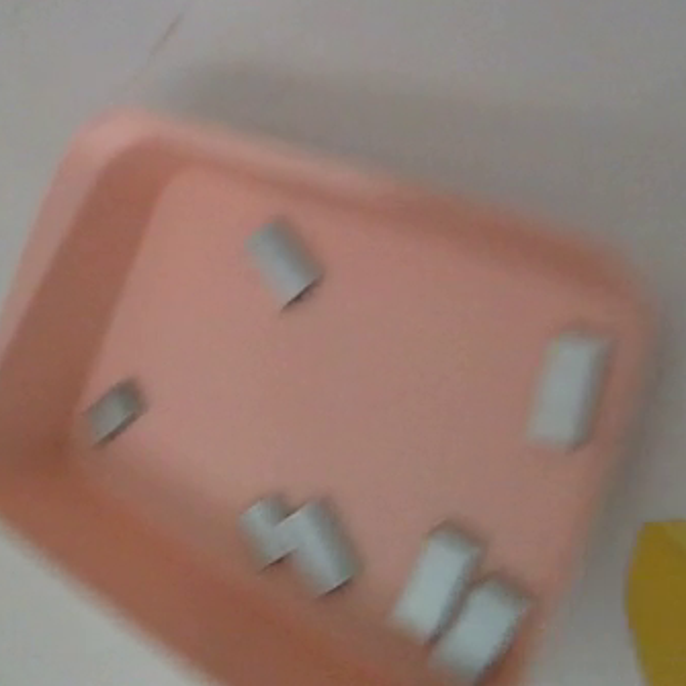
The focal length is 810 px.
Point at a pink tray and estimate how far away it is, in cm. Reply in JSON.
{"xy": [418, 394], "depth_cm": 22.4}
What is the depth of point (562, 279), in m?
0.21
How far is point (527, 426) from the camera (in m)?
0.21
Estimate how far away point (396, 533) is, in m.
0.22
